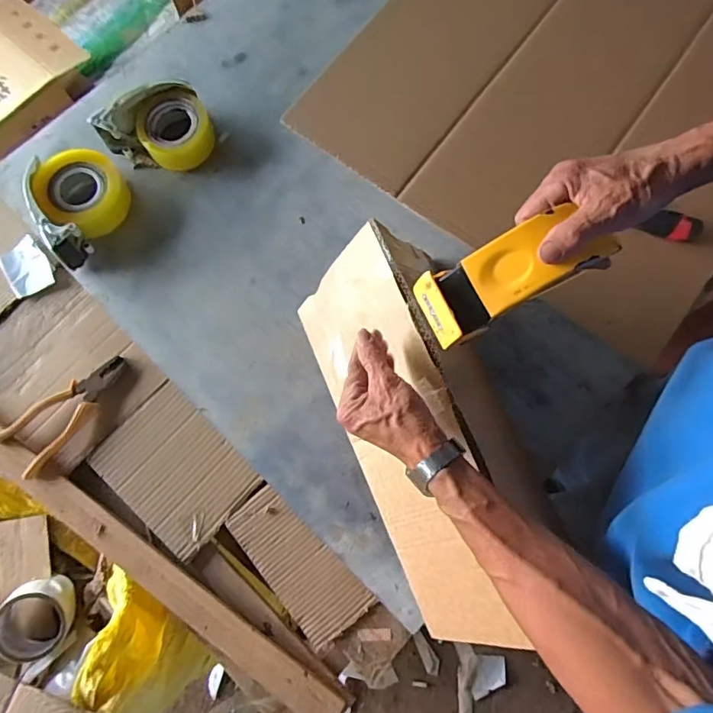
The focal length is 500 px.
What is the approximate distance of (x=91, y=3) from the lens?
164.9 centimetres

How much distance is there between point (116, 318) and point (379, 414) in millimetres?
462

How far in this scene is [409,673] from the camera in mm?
1323

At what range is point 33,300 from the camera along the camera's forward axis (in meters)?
0.725

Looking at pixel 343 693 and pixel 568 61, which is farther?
pixel 568 61

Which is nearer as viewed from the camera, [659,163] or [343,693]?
[659,163]

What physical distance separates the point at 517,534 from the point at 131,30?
197.2cm

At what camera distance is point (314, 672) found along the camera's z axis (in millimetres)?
634

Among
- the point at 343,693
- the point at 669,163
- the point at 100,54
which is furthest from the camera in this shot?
the point at 100,54

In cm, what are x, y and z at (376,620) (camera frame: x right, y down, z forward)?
(2.7, 34.6, 65.6)

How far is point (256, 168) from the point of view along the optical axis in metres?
0.792

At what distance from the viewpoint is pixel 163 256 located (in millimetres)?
747

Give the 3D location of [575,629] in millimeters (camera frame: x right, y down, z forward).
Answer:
(147, 182, 334)

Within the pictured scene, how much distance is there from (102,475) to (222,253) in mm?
352

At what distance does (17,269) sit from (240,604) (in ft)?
1.877

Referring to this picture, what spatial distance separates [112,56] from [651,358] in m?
1.832

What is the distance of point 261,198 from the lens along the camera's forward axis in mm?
772

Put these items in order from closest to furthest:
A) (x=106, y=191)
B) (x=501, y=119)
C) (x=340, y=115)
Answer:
(x=106, y=191) → (x=501, y=119) → (x=340, y=115)

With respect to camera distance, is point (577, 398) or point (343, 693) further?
point (577, 398)

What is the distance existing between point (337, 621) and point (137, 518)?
0.965 feet

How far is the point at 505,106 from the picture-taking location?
821 mm

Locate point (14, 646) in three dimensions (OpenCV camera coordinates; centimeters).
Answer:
(-44.7, 37.9, 65.4)

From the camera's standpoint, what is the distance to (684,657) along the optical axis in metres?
0.324
